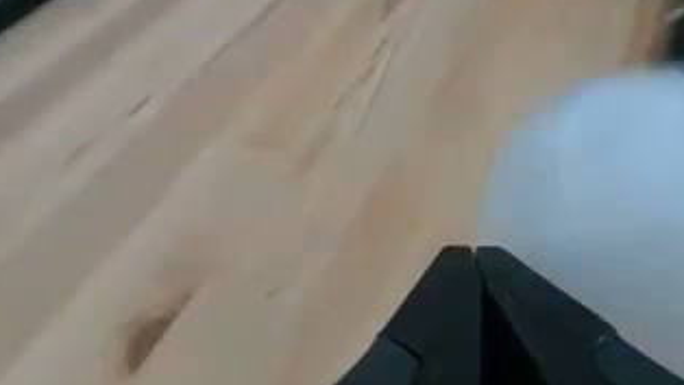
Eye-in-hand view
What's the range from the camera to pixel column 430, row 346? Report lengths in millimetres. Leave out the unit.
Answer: 72
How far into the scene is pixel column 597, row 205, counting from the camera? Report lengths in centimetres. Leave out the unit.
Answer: 11.8
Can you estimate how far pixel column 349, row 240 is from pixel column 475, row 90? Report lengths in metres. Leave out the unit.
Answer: 0.122
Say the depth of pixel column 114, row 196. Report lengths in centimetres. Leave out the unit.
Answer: 32.9
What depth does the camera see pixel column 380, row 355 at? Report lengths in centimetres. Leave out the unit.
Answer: 7.0
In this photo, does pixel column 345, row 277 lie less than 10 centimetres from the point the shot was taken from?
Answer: no
